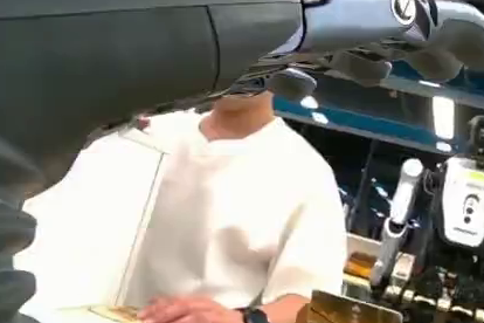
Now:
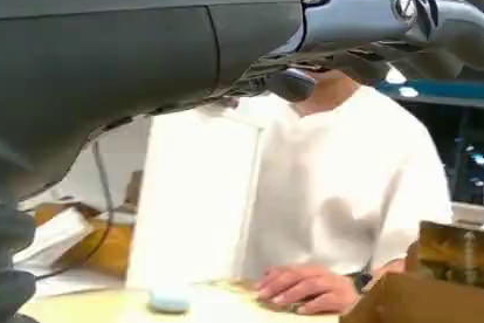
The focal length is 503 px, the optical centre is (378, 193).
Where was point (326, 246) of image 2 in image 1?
[219, 274]
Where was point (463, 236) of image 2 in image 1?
[350, 309]
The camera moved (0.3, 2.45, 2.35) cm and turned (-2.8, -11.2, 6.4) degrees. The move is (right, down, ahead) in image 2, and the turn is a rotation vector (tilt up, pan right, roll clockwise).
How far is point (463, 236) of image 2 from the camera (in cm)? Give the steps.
Same point in image 1: (350, 309)
Lens distortion: small
Corrected for the turn = (350, 309) rotated by (2.8, 11.2, -6.4) degrees = (460, 281)
Disparity in y = 281 − 236 = 45 px
Pixels from centre = 281 − 193 = 88 px
Depth = (focal length × move down − pixels from centre × move ahead) ÷ disparity = (503 × 2.45 − 88 × 2.35) ÷ 45 = (1232.35 − 206.8) ÷ 45 = 1025.55 ÷ 45 = 22.8 cm
